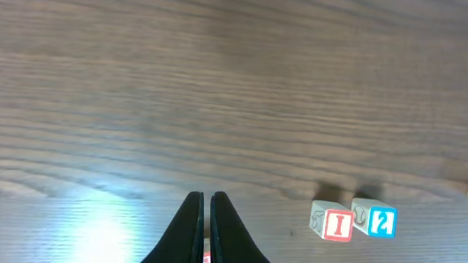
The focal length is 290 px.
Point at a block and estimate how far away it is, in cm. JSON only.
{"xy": [331, 220], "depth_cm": 28.2}
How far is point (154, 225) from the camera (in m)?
0.29
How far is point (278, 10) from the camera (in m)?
0.31
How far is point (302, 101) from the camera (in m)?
0.31
